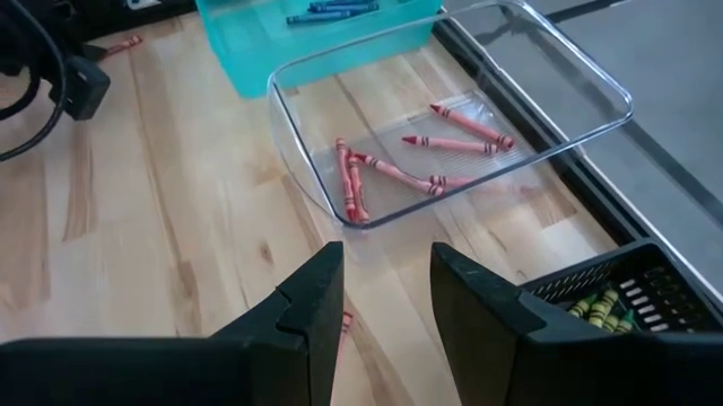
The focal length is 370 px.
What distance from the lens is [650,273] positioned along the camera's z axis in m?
0.263

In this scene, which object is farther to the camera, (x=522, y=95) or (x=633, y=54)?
(x=633, y=54)

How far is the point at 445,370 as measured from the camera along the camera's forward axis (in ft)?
0.871

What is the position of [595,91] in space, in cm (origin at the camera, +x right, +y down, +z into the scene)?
(18.6, -8.5, 28.4)

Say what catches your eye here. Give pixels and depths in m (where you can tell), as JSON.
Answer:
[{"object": "black basket", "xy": [599, 298], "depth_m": 0.282}, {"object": "clear bin", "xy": [452, 135]}]

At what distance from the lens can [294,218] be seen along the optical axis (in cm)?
32.9

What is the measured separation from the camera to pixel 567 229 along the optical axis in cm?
32.0

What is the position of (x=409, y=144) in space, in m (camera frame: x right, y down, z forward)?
(0.051, -0.055, 0.366)

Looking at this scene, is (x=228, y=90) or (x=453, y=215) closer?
(x=453, y=215)

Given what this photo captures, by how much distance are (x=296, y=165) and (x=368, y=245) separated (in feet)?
0.356

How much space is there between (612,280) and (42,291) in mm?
460

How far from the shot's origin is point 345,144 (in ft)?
1.203

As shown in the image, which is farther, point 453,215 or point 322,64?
point 322,64

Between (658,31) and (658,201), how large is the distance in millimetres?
1035

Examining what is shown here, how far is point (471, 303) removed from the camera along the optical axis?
77 mm

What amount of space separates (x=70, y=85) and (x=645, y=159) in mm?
1733

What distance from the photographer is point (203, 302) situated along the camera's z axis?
293mm

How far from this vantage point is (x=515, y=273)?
11.85 inches
